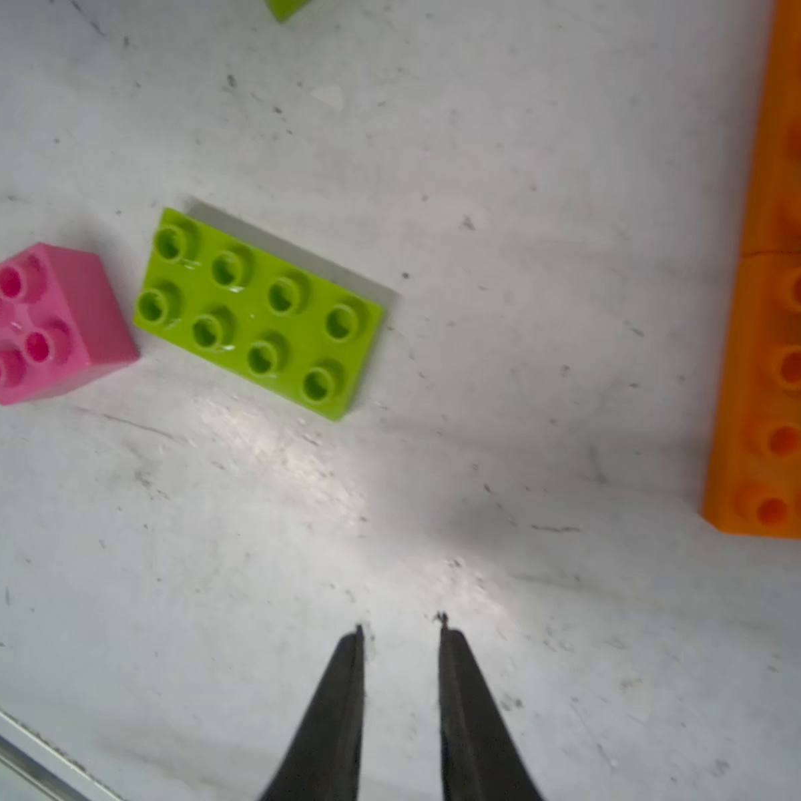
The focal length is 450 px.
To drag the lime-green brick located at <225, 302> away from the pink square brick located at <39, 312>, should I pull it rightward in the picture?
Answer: yes
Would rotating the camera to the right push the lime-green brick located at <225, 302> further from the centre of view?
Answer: yes
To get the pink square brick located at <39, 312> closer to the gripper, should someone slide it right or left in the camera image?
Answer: right
